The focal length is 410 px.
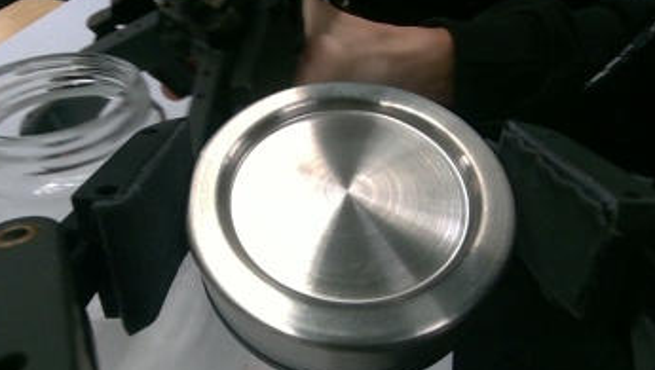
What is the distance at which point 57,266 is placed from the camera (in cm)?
6.2

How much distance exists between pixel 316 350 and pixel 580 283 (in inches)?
2.00

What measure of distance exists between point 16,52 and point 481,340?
0.52 meters

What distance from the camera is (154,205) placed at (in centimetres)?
7.9

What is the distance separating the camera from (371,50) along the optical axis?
202 millimetres

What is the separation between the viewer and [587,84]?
0.25m

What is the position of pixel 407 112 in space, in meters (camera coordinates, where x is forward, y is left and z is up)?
(0.099, -0.019, 0.017)

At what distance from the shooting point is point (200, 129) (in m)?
0.15

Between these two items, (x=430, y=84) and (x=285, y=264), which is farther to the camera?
(x=430, y=84)

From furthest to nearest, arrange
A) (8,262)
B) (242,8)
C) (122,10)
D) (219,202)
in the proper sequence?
(122,10), (242,8), (219,202), (8,262)

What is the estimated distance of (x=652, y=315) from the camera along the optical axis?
0.07 meters

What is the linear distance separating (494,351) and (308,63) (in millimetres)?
197

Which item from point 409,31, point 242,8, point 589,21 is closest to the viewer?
point 242,8

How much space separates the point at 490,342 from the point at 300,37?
20.6cm

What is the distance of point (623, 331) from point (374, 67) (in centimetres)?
15.6

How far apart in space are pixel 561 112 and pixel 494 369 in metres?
0.16

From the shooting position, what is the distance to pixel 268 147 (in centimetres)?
9.4

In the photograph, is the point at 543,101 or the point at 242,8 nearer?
the point at 242,8

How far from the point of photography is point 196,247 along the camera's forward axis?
0.262 feet

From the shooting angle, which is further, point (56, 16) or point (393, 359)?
point (56, 16)

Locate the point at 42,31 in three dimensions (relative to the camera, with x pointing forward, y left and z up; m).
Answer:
(0.460, 0.325, 0.176)

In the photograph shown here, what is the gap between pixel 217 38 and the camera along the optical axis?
163 millimetres

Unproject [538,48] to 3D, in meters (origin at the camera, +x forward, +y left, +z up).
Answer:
(0.238, -0.121, 0.079)
